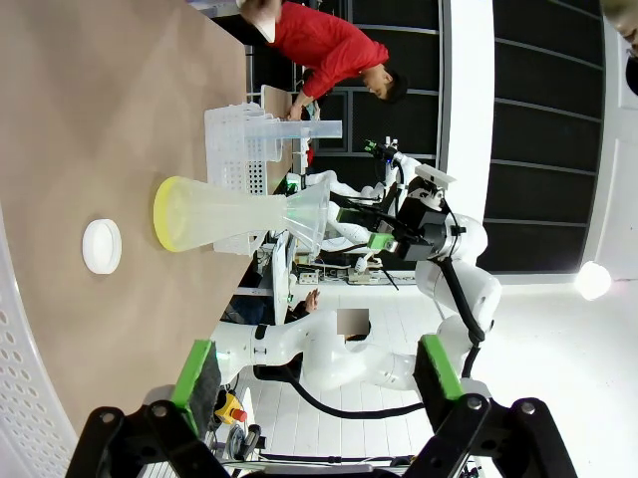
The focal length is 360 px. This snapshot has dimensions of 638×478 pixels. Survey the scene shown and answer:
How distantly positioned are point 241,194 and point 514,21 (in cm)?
492.1

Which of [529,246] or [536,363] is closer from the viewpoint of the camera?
[536,363]

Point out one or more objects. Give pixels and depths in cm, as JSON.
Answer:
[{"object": "flask", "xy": [224, 213], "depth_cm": 43.4}]

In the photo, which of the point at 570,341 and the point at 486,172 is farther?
the point at 486,172

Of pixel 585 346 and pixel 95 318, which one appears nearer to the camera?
pixel 95 318

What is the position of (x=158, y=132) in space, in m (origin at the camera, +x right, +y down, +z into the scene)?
(-0.208, -0.147, 0.424)

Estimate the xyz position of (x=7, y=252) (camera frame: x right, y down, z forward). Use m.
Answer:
(-0.147, 0.003, 0.125)

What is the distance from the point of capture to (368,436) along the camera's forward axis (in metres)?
2.79

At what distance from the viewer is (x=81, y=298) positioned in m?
0.28

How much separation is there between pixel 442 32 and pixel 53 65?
4565 mm

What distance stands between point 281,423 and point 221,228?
2.95 metres

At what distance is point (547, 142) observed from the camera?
13.491 feet

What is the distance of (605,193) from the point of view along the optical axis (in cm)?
411.6

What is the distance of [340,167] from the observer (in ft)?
15.32

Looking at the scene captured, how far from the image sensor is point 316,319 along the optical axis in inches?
38.84

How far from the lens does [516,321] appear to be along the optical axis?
13.239 feet

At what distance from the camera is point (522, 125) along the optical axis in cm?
405.5

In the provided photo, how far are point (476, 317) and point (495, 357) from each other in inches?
139.06
